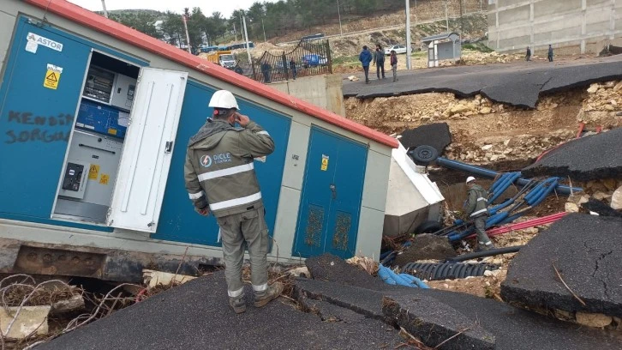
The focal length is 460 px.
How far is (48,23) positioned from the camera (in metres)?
3.71

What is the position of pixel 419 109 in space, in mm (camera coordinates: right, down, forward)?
(3017, -1824, 12867)

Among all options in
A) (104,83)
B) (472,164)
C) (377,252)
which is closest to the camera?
(104,83)

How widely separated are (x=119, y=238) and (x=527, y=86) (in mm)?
10668

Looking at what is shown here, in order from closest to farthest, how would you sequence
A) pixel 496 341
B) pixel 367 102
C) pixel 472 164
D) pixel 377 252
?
pixel 496 341 < pixel 377 252 < pixel 472 164 < pixel 367 102

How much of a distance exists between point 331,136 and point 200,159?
9.06 ft

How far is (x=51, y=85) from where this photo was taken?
12.3 ft

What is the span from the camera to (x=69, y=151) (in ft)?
14.0

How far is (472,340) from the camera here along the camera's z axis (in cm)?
264

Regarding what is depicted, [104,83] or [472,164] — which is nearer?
[104,83]

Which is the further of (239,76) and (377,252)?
(377,252)

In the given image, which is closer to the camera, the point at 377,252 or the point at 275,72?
the point at 377,252

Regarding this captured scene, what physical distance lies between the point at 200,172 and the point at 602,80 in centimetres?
1023

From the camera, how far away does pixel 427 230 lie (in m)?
8.29

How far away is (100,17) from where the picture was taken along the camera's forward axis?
159 inches

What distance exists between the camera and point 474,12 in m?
67.5

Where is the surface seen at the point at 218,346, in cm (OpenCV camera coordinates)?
(-63, 116, 313)

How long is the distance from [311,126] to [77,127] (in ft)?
8.40

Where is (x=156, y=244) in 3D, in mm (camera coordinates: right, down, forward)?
(-1466, 662, 4383)

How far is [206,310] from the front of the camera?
3652mm

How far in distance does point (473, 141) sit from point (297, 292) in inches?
349

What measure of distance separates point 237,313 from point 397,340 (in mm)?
1281

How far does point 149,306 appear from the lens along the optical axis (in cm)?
383
